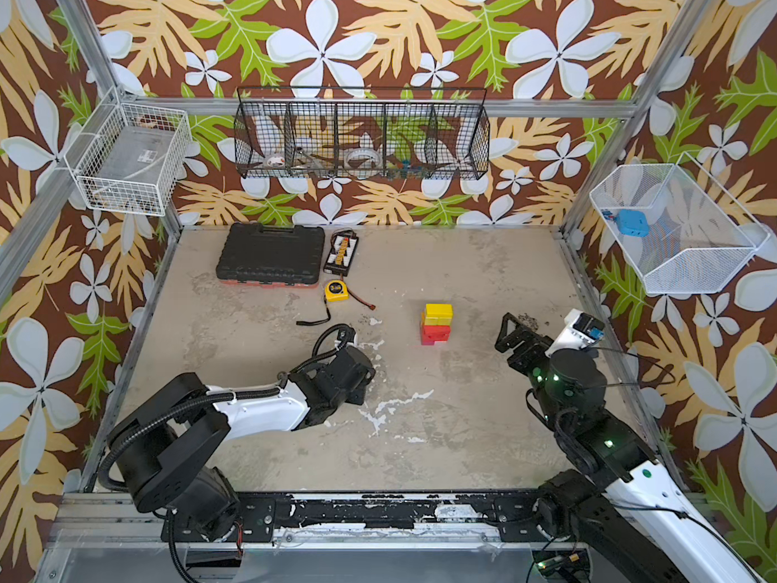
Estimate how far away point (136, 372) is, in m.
0.950
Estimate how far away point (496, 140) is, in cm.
103.6
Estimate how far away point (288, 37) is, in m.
0.844
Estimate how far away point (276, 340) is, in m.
1.002
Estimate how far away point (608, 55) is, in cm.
87.8
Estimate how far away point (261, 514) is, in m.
0.755
